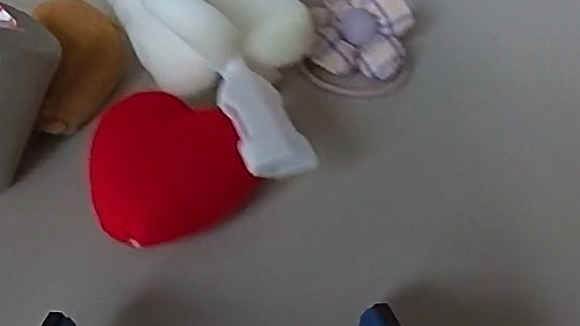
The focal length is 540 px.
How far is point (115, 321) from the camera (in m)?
0.14
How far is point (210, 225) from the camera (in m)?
0.15
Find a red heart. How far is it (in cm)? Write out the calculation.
Position in the image: (169, 175)
Edge pixels: (91, 196), (235, 132)
Span in the image = √((235 - 91)² + (196 - 132)²) = 158 px
Real span ≈ 4.0 cm
Depth = focal length · real span / span in the image = 540 · 4.0 / 158 = 13.7 cm
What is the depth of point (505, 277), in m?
0.12
